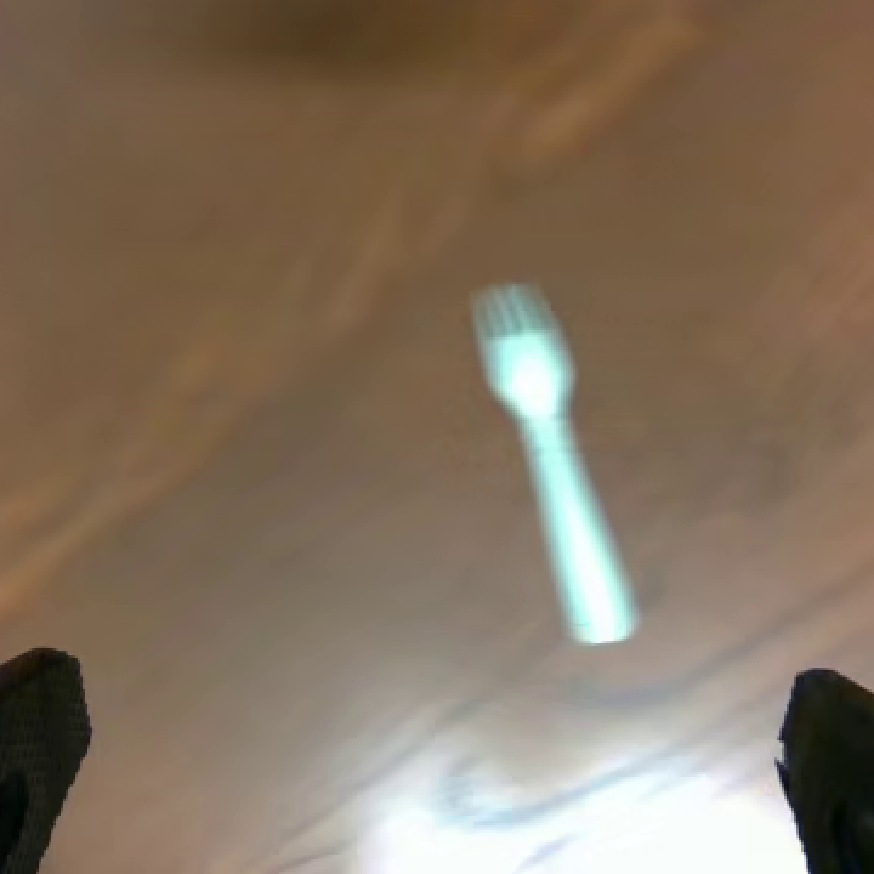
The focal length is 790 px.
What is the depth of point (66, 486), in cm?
35.2
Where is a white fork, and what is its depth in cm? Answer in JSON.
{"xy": [528, 365], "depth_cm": 33.8}
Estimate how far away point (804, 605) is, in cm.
33.5
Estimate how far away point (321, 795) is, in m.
0.35
